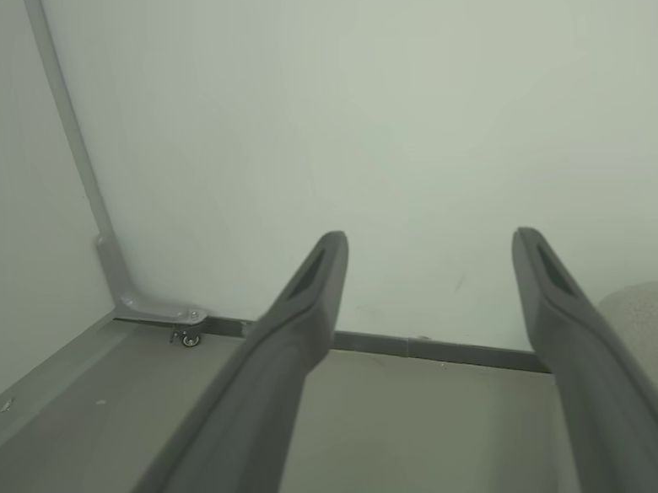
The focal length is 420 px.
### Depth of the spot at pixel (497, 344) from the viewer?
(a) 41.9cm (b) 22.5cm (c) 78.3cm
(c)

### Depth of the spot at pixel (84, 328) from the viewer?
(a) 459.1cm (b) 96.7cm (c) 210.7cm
(b)

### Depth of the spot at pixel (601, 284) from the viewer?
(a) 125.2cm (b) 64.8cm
(b)

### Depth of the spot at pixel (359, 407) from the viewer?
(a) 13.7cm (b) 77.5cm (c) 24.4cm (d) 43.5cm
(b)

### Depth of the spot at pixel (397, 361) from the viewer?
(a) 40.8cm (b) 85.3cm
(b)

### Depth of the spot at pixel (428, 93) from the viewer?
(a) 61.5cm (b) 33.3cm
(a)

